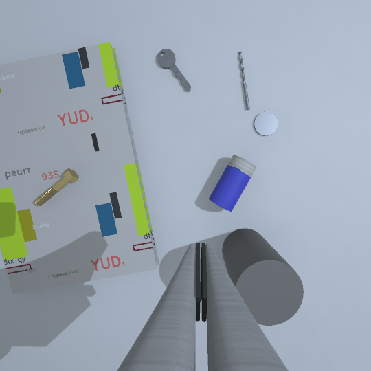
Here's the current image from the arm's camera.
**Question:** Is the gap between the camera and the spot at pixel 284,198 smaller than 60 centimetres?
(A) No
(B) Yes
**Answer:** B

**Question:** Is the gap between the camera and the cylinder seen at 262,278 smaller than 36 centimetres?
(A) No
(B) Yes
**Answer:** B

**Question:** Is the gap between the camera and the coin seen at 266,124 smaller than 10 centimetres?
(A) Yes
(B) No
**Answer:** B

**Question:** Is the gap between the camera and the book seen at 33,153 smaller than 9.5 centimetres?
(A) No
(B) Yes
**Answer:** A

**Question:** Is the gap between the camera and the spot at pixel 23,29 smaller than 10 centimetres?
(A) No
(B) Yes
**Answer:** A

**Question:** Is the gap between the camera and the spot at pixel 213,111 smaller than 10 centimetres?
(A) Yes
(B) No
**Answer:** B

